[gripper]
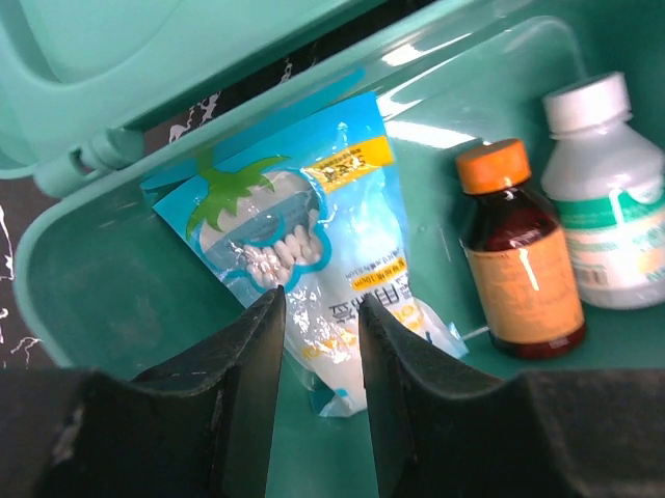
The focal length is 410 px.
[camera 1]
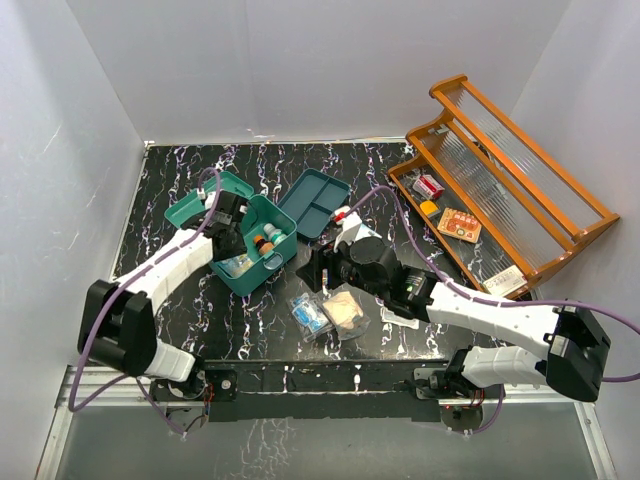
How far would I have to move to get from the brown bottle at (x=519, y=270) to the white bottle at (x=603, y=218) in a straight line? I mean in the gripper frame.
4.0 centimetres
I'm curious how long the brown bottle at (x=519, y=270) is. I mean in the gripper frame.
10.2 centimetres
